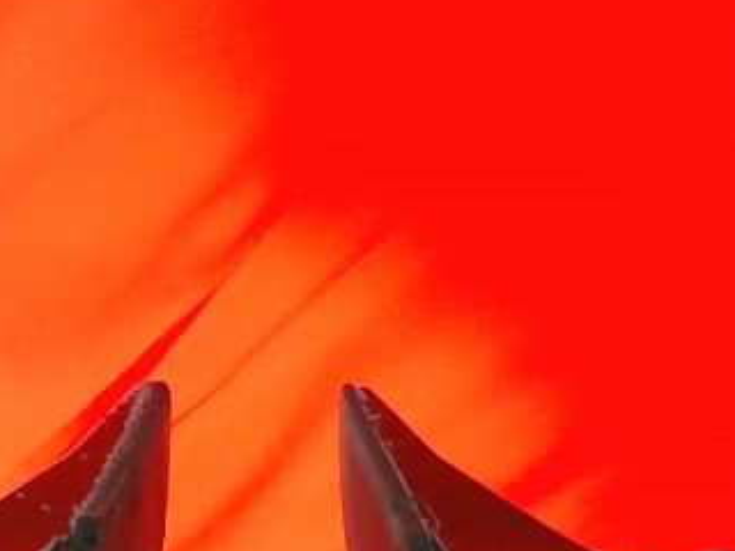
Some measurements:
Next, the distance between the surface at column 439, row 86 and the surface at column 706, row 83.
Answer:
Close to 5.1 centimetres.
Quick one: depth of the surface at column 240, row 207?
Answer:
I'd estimate 21.7 centimetres.
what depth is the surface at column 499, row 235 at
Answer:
19.8 centimetres from the camera.
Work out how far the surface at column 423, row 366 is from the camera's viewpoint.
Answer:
I'd estimate 21.4 centimetres.
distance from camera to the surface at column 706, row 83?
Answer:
It's roughly 17.7 centimetres from the lens.
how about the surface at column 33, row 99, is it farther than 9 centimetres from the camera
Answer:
Yep
